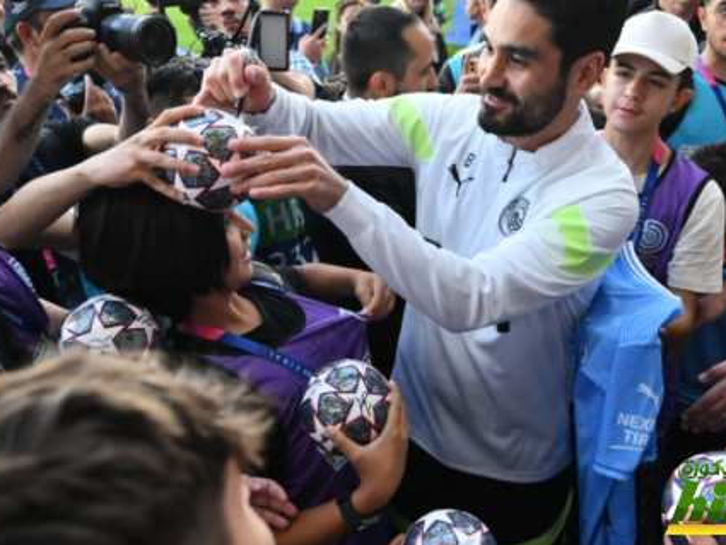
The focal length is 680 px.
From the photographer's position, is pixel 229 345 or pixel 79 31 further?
pixel 79 31

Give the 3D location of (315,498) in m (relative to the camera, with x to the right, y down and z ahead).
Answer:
(-0.11, 0.51, 1.58)

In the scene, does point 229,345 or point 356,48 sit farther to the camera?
point 356,48

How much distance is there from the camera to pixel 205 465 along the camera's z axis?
28.5 inches

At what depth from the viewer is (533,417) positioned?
1.93 metres

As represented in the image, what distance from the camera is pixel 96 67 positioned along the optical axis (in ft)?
7.75

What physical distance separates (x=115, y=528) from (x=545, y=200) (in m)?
1.45

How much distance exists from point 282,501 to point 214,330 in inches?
15.6

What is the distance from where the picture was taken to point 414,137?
2.15 m

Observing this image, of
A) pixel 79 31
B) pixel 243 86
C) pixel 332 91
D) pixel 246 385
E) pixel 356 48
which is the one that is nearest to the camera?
pixel 246 385

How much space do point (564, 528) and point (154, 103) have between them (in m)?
2.07

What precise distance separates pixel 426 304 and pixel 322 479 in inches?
18.4

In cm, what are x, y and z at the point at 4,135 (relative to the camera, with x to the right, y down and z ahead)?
(-116, -44, 223)

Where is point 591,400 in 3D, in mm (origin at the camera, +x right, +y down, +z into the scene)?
(604, 337, 1788)

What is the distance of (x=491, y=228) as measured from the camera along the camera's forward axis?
1.93 metres

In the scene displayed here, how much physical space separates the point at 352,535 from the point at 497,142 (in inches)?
45.2

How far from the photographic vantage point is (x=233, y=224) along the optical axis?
163 cm

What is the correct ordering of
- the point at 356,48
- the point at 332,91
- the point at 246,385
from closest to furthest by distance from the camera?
1. the point at 246,385
2. the point at 356,48
3. the point at 332,91

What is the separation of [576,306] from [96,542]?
158 cm

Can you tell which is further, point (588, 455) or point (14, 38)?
point (14, 38)

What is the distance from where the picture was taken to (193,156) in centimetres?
137

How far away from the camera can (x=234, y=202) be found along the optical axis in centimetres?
146

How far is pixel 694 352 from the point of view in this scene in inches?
98.1
